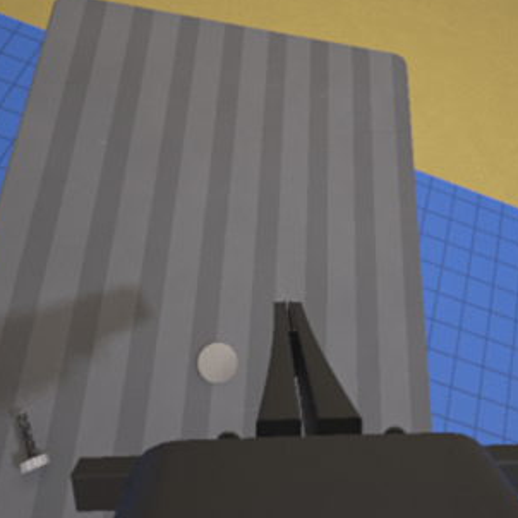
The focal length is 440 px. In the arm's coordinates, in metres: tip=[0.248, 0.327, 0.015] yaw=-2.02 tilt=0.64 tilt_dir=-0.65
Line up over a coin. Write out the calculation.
Coin: at (216, 362)
Spot straight below the gripper: (257, 351)
Gap right in the image ≈ -0.023 m
Gap up in the image ≈ -0.007 m
Image right, in the arm's axes = (cos(yaw), sin(yaw)) = (cos(-2.02), sin(-2.02)) = (-0.434, -0.901)
Image up, in the arm's axes = (-sin(yaw), cos(yaw)) = (0.901, -0.434)
Move = gap right * image right + gap up * image up = -0.023 * (-0.434, -0.901) + (-0.007) * (0.901, -0.434) = (0.004, 0.024) m
New position = tip + move = (0.248, 0.327) + (0.004, 0.024) = (0.252, 0.351) m
Length of the move = sqrt(0.004^2 + 0.024^2) = 0.024 m
Lined up to begin with (within 0.02 m)? 0.024 >= 0.02, so no
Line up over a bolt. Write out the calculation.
Bolt: at (30, 445)
Spot straight below the gripper: (257, 351)
Gap right in the image ≈ -0.111 m
Gap up in the image ≈ -0.046 m
Image right, in the arm's axes = (cos(yaw), sin(yaw)) = (cos(-2.02), sin(-2.02)) = (-0.434, -0.901)
Image up, in the arm's axes = (-sin(yaw), cos(yaw)) = (0.901, -0.434)
Move = gap right * image right + gap up * image up = -0.111 * (-0.434, -0.901) + (-0.046) * (0.901, -0.434) = (0.007, 0.120) m
New position = tip + move = (0.248, 0.327) + (0.007, 0.120) = (0.255, 0.447) m
Length of the move = sqrt(0.007^2 + 0.120^2) = 0.120 m
Lined up to begin with (within 0.02 m)? 0.120 >= 0.02, so no
